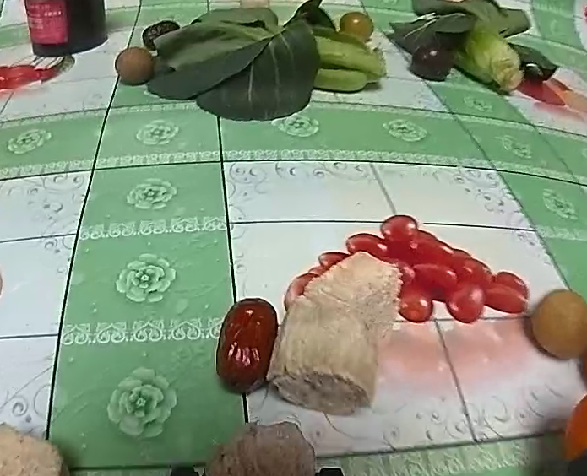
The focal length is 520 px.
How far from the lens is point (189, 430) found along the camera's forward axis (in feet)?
0.445

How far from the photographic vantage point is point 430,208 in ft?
0.733

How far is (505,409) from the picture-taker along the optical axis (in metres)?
0.151

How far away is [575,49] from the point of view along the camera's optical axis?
488 millimetres

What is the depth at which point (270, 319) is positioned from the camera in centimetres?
14.9

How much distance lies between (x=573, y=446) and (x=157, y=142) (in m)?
0.215

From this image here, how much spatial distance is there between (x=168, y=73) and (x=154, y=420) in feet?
0.695

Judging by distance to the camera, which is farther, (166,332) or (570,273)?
(570,273)

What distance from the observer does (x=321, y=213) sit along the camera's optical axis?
21.2 centimetres

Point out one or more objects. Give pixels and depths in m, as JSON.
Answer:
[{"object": "wrinkled red date", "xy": [248, 344], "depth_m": 0.142}, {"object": "dark canister", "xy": [68, 11], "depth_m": 0.316}, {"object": "tabletop", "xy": [143, 216], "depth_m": 0.202}]

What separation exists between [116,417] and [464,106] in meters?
0.275

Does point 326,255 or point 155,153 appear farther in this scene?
point 155,153

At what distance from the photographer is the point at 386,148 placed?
258mm

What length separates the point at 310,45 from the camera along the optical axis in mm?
270

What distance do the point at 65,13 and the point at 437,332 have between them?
0.313 meters

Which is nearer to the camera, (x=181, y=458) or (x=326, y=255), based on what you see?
(x=181, y=458)

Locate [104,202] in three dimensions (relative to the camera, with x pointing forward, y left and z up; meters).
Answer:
(0.207, 0.077, 0.017)

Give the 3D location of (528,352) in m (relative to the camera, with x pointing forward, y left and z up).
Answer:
(0.170, -0.085, -0.037)
